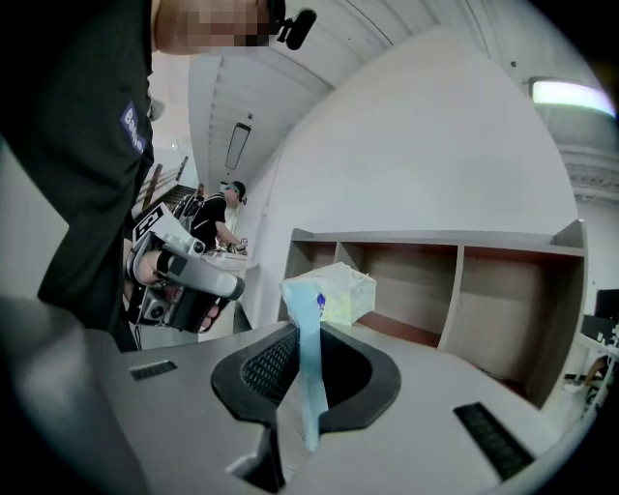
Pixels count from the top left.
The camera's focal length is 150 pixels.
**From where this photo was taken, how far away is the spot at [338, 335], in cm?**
Roughly 8.0 centimeters from the viewpoint.

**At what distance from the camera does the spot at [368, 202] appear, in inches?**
Depth: 21.0 inches.

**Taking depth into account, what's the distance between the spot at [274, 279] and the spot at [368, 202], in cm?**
85.5 centimeters

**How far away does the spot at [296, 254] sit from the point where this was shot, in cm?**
It's about 70.1 centimeters away.

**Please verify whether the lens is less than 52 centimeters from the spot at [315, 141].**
No.

